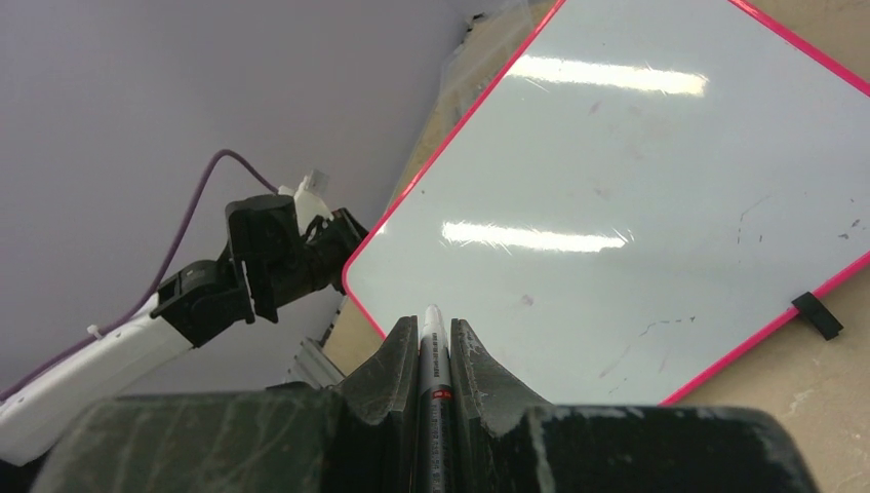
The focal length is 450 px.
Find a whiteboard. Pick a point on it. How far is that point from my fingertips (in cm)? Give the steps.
Where the fingertips would meet: at (437, 331), depth: about 14.8 cm
Whiteboard: at (635, 202), depth: about 35.5 cm
Forward = object depth - fingertip depth = 35.5 - 14.8 = 20.7 cm
Right of the fingertips: about 15.6 cm
Down from the fingertips: about -6.6 cm
Total distance = sqrt(forward^2 + right^2 + down^2) = sqrt(20.7^2 + 15.6^2 + (-6.6)^2) = 26.7 cm
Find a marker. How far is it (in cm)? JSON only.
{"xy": [433, 343], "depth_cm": 11.6}
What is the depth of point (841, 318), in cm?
31.6
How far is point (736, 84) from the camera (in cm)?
32.0
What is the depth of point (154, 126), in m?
0.666
